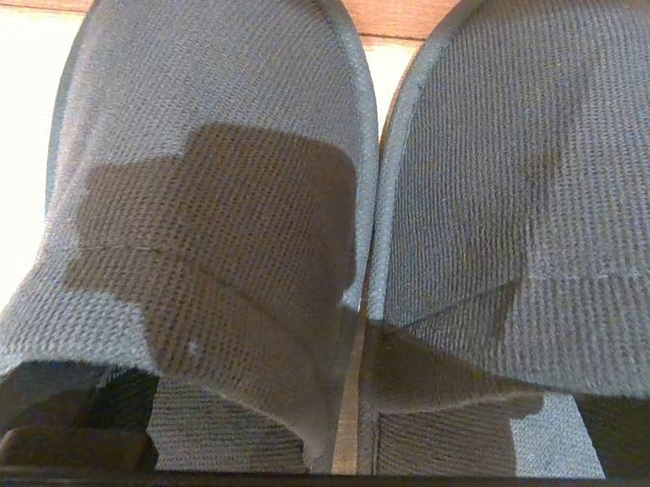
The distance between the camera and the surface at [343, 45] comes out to 15.2 cm.
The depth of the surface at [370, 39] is 16.9 cm.
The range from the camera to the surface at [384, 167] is 15.2 cm.
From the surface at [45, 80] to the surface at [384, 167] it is 12.9 cm.
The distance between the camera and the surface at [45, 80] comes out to 16.2 cm.
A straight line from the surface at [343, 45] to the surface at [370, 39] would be 2.2 cm long.
